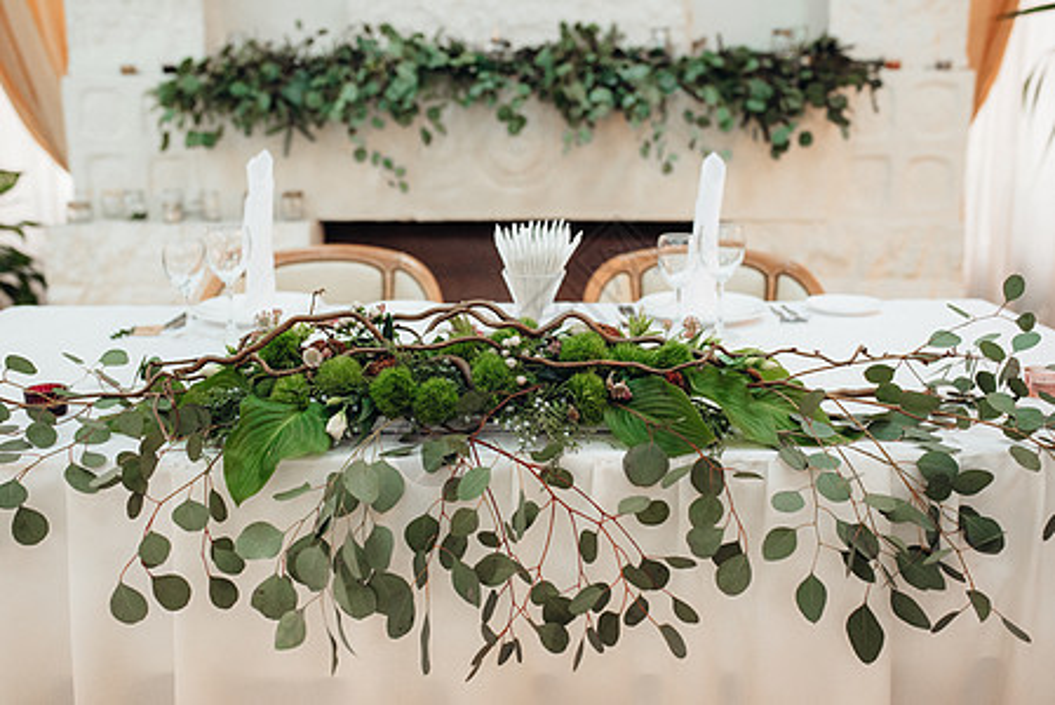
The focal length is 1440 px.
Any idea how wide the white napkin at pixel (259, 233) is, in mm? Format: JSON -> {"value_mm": 51}
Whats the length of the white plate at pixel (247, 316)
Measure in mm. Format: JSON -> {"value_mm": 234}
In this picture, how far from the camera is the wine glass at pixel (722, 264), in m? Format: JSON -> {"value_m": 2.386}
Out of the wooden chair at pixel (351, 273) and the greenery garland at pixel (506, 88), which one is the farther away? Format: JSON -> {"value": "greenery garland"}
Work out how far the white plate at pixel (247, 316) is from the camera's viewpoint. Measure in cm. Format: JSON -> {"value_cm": 246.4}
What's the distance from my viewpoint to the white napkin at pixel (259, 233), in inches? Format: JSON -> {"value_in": 97.8}
